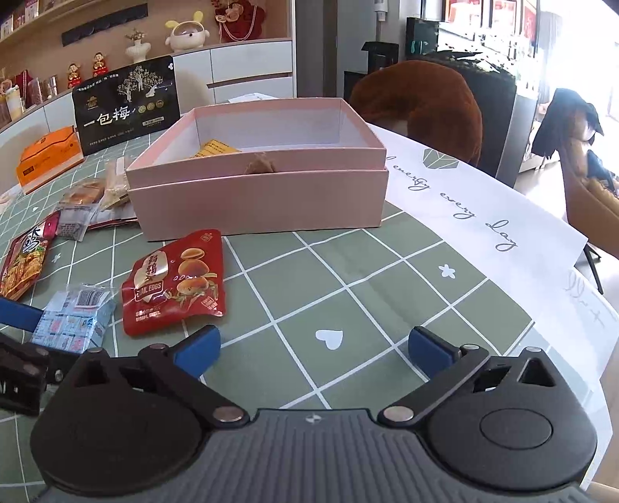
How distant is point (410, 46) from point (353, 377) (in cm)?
241.4

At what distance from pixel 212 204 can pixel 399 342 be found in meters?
0.164

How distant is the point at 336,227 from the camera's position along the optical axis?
23.2cm

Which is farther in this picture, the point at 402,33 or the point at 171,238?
the point at 402,33

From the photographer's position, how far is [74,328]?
5.32 inches

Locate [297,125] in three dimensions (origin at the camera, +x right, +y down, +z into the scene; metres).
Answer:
(-0.020, -0.178, 0.353)

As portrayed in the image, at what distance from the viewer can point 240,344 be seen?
0.153 metres

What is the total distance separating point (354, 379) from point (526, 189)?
9.308 ft

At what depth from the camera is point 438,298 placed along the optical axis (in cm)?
17.6

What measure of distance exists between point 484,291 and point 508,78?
193.8 cm

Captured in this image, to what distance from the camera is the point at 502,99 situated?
4.315 feet

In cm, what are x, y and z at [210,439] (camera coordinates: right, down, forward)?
(-2.1, 3.7, 4.8)

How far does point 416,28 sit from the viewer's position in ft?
5.156

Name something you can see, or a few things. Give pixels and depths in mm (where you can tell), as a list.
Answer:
- white paper runner (476, 216): 248 mm
- black bag (127, 104): 444 mm
- orange pack (48, 154)
- pink box (259, 197): 209 mm

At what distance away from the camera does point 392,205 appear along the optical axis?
26.0cm

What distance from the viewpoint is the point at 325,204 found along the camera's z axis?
218mm

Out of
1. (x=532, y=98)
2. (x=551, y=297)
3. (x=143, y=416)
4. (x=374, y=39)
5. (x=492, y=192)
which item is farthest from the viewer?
(x=374, y=39)

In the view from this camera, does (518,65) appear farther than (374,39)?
No
